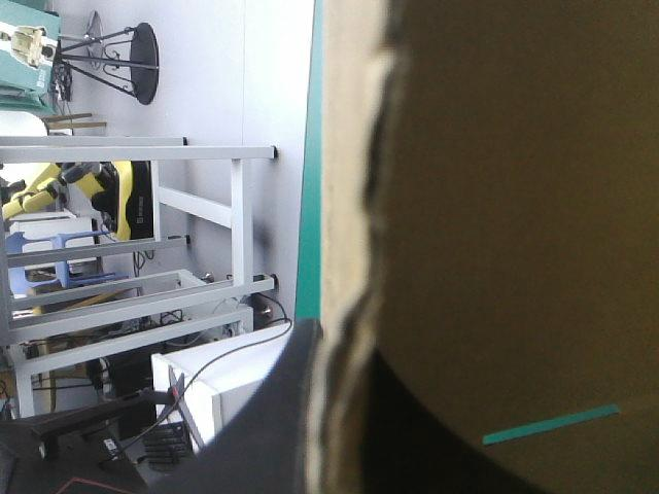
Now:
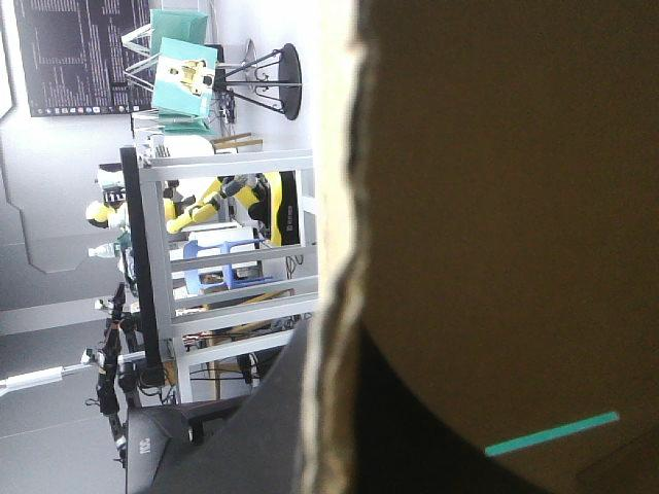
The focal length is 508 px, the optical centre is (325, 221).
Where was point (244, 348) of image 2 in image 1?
[97, 352]
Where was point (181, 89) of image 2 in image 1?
[14, 57]
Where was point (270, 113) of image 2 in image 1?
[118, 95]
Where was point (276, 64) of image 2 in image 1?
[128, 42]
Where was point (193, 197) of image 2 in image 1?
[22, 182]
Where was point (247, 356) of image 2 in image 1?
[98, 361]
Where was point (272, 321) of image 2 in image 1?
[123, 323]
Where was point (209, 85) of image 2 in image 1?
[49, 57]
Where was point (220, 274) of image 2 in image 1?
[51, 270]
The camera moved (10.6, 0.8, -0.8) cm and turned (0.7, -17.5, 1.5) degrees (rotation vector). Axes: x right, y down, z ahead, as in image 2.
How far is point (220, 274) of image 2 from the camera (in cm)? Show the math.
In image 1: (51, 270)
Lens distortion: small
Corrected for the turn = (51, 270) rotated by (-0.7, 17.5, -1.5) degrees = (229, 275)
Parallax in x = 229 - 220 = 9 px, too small to triangulate
Depth by eye ~ 475.6 cm
